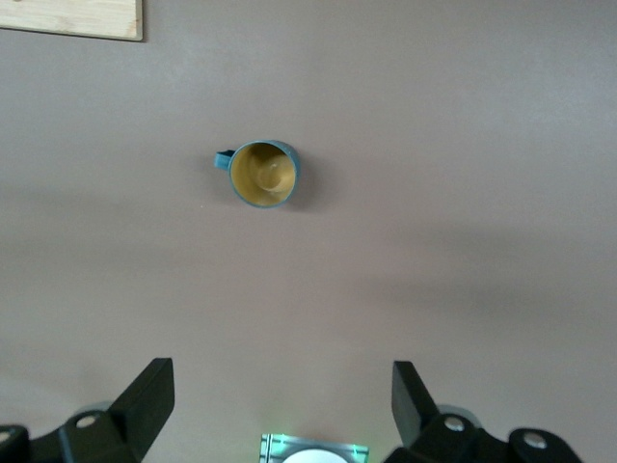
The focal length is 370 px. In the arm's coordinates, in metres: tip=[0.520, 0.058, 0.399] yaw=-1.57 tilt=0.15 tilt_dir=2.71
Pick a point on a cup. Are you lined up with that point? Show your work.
Cup: at (262, 168)
Going straight down, the gripper lands at: (317, 206)
Gap right in the image ≈ -0.078 m
Gap up in the image ≈ 0.056 m
Image right, in the arm's axes = (cos(yaw), sin(yaw)) = (cos(-1.57), sin(-1.57)) = (0.001, -1.000)
Image up, in the arm's axes = (-sin(yaw), cos(yaw)) = (1.000, 0.001)
Move = gap right × image right + gap up × image up = -0.078 × (0.001, -1.000) + 0.056 × (1.000, 0.001) = (0.056, 0.078) m
New position = tip + move = (0.520, 0.058) + (0.056, 0.078) = (0.576, 0.136) m
Length of the move = √(0.056² + 0.078²) = 0.096 m
Lined up (within 0.02 m)? 0.096 ≥ 0.02, so no
